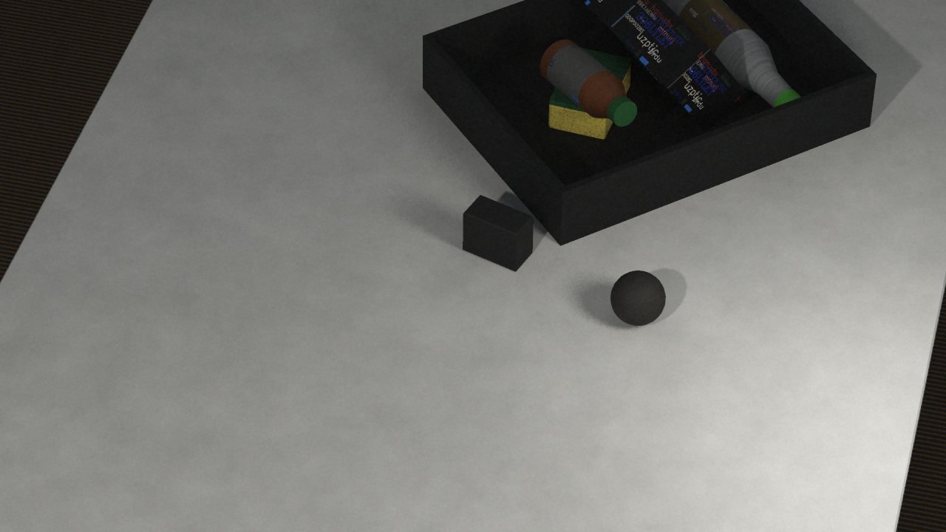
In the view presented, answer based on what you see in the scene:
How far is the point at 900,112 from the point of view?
3.33 metres

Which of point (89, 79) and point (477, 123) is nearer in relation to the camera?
point (477, 123)

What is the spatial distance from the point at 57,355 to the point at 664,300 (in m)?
0.62

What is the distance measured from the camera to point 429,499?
2.89 metres

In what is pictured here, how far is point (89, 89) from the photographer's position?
4.37m

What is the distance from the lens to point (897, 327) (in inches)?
121.00

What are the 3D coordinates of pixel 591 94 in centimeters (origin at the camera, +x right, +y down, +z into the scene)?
(12.7, -18.4, 319.6)

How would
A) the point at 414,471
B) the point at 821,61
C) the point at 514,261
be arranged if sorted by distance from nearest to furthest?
the point at 414,471
the point at 514,261
the point at 821,61

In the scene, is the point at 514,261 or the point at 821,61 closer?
the point at 514,261

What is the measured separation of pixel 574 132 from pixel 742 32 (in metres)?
0.22

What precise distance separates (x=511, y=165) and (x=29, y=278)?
52.6 cm

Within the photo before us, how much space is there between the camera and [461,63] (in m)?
3.35

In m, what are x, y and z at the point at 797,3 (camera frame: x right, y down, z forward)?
(0.364, -0.295, 3.347)

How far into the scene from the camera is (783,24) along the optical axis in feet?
11.10

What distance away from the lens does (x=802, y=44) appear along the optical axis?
132.38 inches

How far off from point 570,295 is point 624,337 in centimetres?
8.2

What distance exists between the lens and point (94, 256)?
3142mm

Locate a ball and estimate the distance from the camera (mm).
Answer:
(638, 298), 3033 mm
